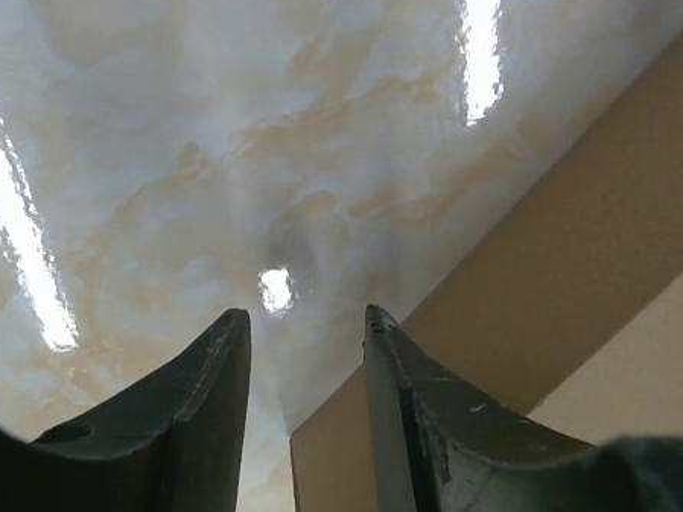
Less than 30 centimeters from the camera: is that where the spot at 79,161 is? Yes.
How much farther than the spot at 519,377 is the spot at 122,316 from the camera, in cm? 3.4
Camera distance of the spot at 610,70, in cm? 16.4
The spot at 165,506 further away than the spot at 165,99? No.
